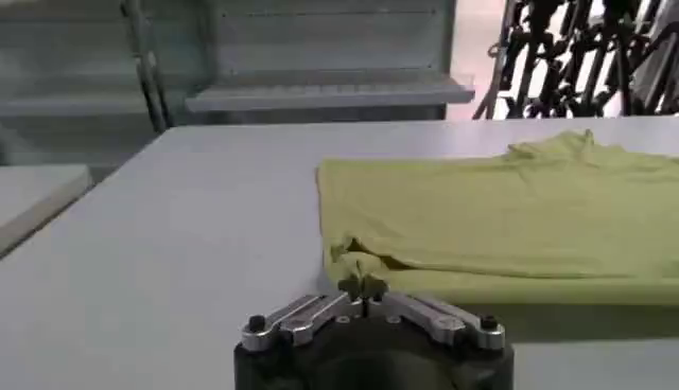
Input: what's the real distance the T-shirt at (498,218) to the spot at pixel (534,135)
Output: Taking depth into account, the T-shirt at (498,218) and the spot at pixel (534,135) are 315 mm apart.
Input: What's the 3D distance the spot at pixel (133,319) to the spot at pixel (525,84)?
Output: In the real scene, the spot at pixel (133,319) and the spot at pixel (525,84) are separated by 1307 mm, point to point.
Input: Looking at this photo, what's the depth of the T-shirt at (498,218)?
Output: In camera coordinates, the T-shirt at (498,218) has a depth of 345 mm.
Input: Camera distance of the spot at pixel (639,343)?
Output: The distance from the camera to the spot at pixel (639,343) comes out to 229 mm.
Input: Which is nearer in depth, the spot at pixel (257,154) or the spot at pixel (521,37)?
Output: Between the spot at pixel (257,154) and the spot at pixel (521,37), the one closer to the camera is the spot at pixel (257,154).
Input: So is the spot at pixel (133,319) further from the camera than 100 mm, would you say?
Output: Yep
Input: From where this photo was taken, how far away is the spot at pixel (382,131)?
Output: The estimated depth of the spot at pixel (382,131) from the camera is 606 mm.
